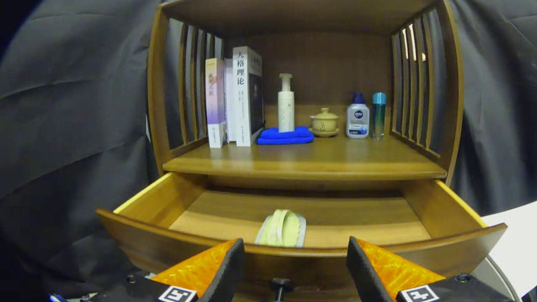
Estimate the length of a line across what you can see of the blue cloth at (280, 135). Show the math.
Physical size ~ 12.9 cm
Endpoints: (259, 136), (312, 134)
Size in the image = sqrt((312 - 259)**2 + (136 - 134)**2) = 53 px
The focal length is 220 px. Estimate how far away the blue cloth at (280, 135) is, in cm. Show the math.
Depth = focal length * physical size / size in the image = 220 * 12.9 / 53 = 53.5 cm
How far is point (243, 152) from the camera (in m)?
0.449
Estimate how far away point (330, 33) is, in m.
0.575
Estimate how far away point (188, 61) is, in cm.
44.3
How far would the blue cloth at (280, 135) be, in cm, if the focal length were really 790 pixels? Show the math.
Depth = focal length * physical size / size in the image = 790 * 12.9 / 53 = 192.3 cm
